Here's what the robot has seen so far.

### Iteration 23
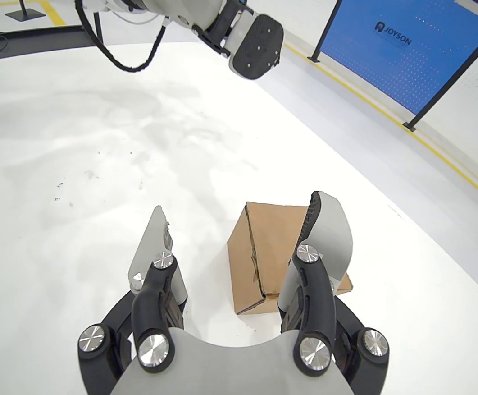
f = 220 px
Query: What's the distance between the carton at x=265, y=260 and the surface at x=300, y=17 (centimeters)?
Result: Approximately 335.4 cm

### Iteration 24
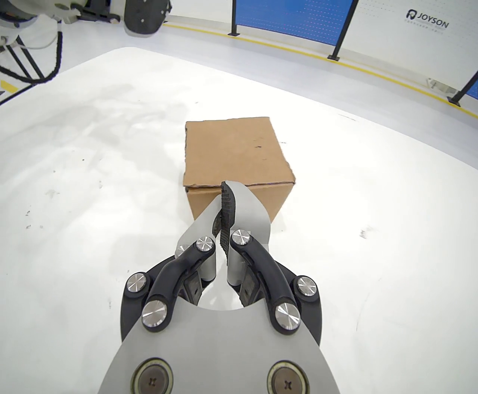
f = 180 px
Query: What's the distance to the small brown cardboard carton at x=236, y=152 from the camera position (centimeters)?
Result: Approximately 14.4 cm
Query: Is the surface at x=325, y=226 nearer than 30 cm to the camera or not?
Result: Yes
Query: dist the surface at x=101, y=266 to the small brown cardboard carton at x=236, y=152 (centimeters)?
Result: Approximately 17.0 cm
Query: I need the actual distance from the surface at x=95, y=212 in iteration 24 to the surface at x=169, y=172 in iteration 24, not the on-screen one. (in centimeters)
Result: Approximately 9.7 cm

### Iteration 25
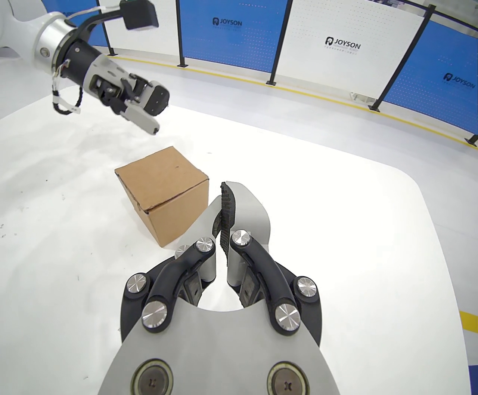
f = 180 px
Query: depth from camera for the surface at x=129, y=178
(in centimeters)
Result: Approximately 20.6 cm
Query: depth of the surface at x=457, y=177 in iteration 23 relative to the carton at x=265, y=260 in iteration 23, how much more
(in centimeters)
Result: Approximately 168.4 cm
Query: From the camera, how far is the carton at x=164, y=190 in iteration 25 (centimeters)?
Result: Approximately 19.6 cm
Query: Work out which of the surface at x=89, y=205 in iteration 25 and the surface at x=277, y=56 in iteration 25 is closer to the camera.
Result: The surface at x=89, y=205 in iteration 25
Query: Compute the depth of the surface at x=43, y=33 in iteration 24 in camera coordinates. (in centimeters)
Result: Approximately 245.5 cm
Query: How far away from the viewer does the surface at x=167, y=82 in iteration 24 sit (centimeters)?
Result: Approximately 37.1 cm
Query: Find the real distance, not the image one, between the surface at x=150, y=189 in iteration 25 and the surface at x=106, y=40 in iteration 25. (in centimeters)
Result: Approximately 391.9 cm
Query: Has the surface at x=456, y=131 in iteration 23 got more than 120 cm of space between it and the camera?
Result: Yes
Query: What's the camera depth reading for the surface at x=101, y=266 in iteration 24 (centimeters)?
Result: Approximately 17.8 cm
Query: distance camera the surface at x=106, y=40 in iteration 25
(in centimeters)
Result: Approximately 265.1 cm
